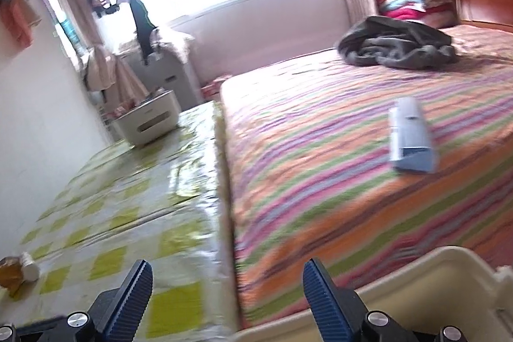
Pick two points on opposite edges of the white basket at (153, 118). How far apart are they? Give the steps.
Physical size ≈ 19.8 cm
Opposite edges: (122, 136), (179, 104)
Apparent size = √((179 - 122)² + (136 - 104)²) = 65 px
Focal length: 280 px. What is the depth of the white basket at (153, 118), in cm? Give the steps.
Distance from the camera = focal length × physical size / apparent size = 280 × 19.8 / 65 = 85.3 cm
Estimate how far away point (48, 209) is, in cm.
69.8
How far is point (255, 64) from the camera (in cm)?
245.8
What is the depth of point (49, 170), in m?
1.014
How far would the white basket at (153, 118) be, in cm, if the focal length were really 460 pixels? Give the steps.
Distance from the camera = focal length × physical size / apparent size = 460 × 19.8 / 65 = 140.1 cm
